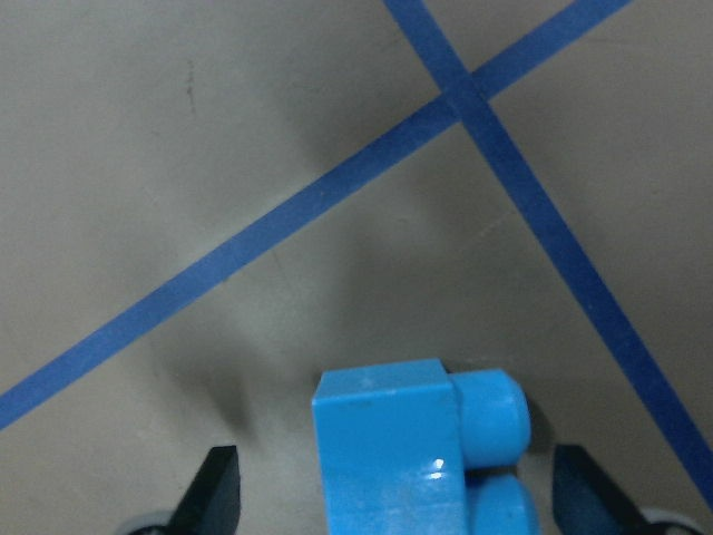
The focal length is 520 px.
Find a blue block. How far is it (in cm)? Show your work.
Position in the image: (402, 428)
Edge pixels: (318, 446), (526, 446)
Span in pixels = 526 - 318 = 208 px
Real span ~ 5.6 cm
Depth = focal length * real span / span in pixels = 520 * 5.6 / 208 = 14.0 cm
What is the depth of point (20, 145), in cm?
16.6
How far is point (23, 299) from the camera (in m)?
0.169
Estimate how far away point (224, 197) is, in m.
0.164
